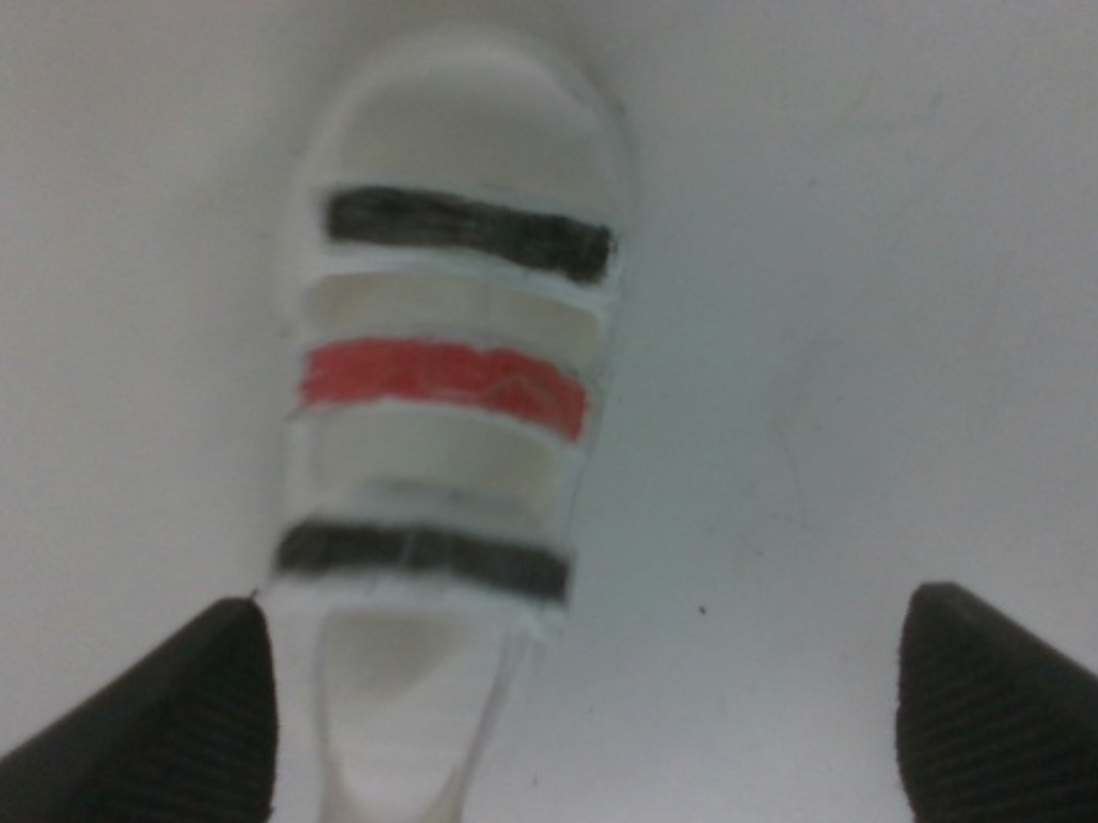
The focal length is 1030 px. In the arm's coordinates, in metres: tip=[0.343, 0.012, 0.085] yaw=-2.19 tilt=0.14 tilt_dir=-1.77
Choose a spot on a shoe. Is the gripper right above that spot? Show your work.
Shoe: pixel (449, 392)
Going straight down, the gripper lands at: (544, 543)
Offset right in the image ≈ -0.012 m
Offset up in the image ≈ 0.024 m
Image right, in the arm's axes = (cos(yaw), sin(yaw)) = (cos(-2.19), sin(-2.19)) = (-0.580, -0.814)
Image up, in the arm's axes = (-sin(yaw), cos(yaw)) = (0.814, -0.580)
Move = offset right × image right + offset up × image up = -0.012 × (-0.580, -0.814) + 0.024 × (0.814, -0.580) = (0.026, -0.004) m
Target = tip + move = (0.343, 0.012) + (0.026, -0.004) = (0.369, 0.008) m
Length of the move = √(0.026² + (-0.004)²) = 0.026 m
Lined up (within 0.02 m)? 0.026 ≥ 0.02, so no
